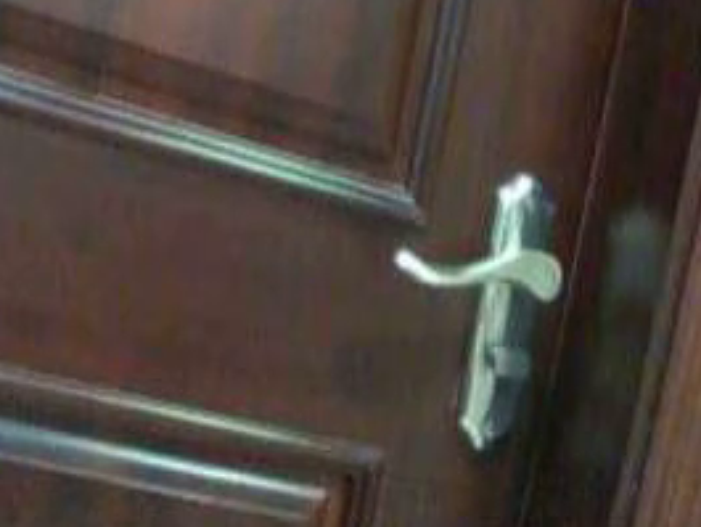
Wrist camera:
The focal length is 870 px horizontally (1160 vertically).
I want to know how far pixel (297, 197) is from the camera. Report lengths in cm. 57.6 cm
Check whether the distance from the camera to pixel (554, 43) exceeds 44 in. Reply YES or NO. NO
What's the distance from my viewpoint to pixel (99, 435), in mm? 553 mm
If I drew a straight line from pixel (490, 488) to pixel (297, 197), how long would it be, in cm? 21.7 cm
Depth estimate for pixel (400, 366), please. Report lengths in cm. 61.0 cm
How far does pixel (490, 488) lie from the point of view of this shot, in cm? 63.9 cm
